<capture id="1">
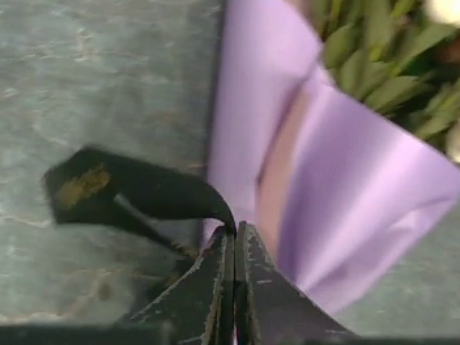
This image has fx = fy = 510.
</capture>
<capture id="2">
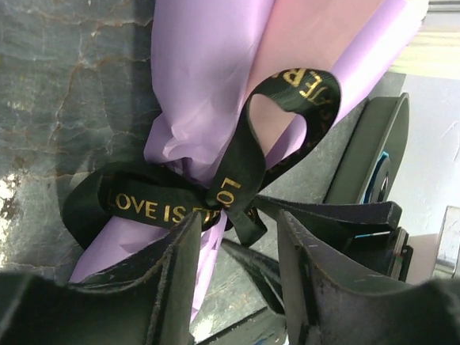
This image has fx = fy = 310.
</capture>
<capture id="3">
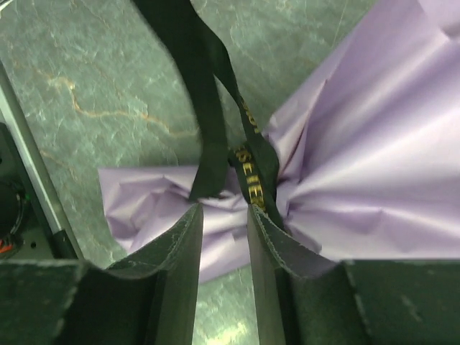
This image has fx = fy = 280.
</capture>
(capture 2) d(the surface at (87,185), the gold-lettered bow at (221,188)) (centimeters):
7.1
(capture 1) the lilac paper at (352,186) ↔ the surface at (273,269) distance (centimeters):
21.1
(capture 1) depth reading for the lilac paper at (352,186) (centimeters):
30.9
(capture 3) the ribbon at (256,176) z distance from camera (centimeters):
20.1
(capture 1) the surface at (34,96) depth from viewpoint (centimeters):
33.5
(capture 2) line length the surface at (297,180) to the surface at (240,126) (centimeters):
29.3
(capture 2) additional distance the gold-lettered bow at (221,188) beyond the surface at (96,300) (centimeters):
12.5
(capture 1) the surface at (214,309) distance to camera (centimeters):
9.1
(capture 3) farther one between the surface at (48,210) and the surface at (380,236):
surface at (48,210)
